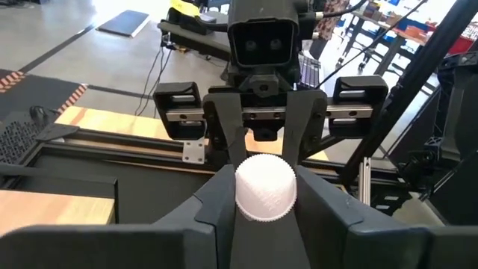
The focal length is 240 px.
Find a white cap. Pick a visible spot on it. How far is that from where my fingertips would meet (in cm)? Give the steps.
Where the fingertips would meet: pixel (263, 179), depth ~ 11.0 cm
White cap: pixel (266, 184), depth ~ 9.4 cm
Ahead = object depth - fingertip depth = 9.4 - 11.0 = -1.6 cm
Right of the fingertips ~ 0.0 cm
Down from the fingertips ~ -0.1 cm
Distance = sqrt(ahead**2 + right**2 + down**2) = sqrt((-1.6)**2 + 0.0**2 + (-0.1)**2) = 1.6 cm
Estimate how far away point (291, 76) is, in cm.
20.2
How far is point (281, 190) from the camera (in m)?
0.093
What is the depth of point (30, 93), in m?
1.872
